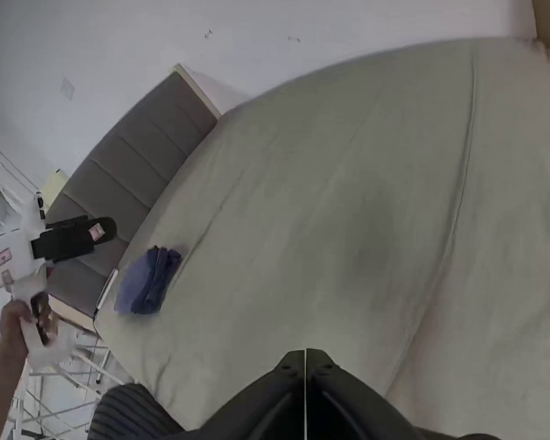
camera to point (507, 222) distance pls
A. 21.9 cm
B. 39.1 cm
A. 21.9 cm
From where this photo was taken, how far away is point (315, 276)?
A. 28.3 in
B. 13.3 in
B. 13.3 in
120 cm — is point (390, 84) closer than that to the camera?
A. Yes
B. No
A. Yes
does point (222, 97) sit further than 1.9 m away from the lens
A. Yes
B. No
B. No
